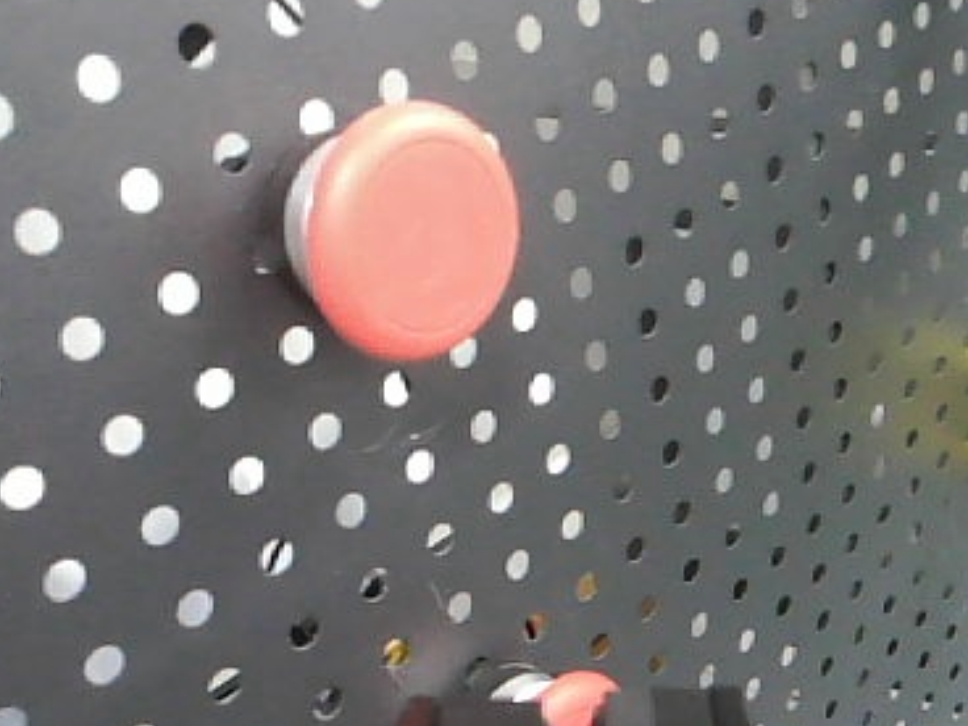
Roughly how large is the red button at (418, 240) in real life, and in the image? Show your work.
True span ~ 3.9 cm
Edges: (342, 131), (479, 327)
Span in pixels = sqrt((479 - 342)**2 + (327 - 131)**2) = 239 px
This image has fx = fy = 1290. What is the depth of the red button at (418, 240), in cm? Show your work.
Distance = focal length * true span / span in pixels = 1290 * 3.9 / 239 = 21.1 cm
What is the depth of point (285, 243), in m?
0.210
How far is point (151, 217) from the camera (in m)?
0.195
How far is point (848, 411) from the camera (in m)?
0.346
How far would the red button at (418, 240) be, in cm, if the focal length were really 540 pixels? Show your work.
Distance = focal length * true span / span in pixels = 540 * 3.9 / 239 = 8.8 cm
